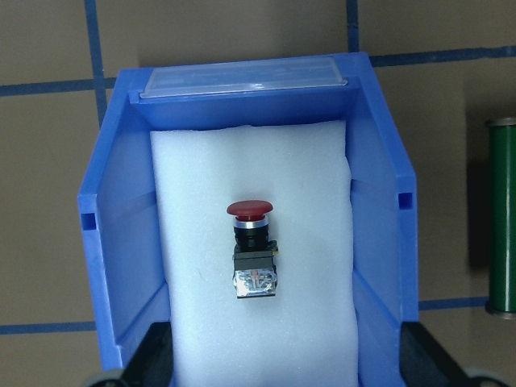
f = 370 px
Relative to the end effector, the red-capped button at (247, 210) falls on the left.
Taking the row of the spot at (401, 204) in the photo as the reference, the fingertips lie below it.
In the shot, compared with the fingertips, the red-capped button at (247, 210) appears higher.
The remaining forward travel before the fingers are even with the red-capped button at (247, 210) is 5.5 in.
